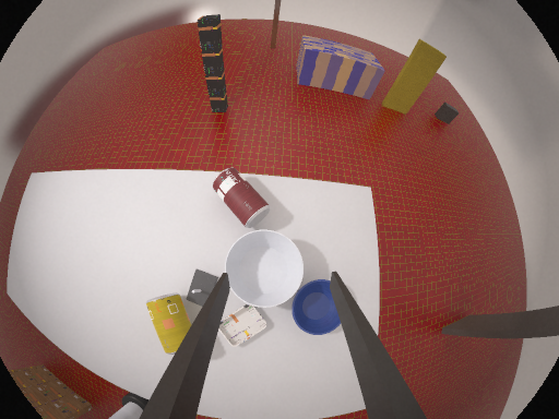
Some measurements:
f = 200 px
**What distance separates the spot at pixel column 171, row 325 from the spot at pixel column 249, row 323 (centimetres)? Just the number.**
15.2

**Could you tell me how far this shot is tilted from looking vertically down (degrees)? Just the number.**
22

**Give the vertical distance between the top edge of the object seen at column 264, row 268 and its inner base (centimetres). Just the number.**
5.7

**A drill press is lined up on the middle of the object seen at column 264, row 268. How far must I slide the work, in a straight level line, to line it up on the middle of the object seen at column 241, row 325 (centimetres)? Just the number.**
12.3

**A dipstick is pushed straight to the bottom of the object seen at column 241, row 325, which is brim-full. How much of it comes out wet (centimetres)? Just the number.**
1.3

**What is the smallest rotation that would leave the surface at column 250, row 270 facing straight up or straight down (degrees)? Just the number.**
0

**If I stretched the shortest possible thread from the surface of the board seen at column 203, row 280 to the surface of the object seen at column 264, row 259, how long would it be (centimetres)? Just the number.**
3.7

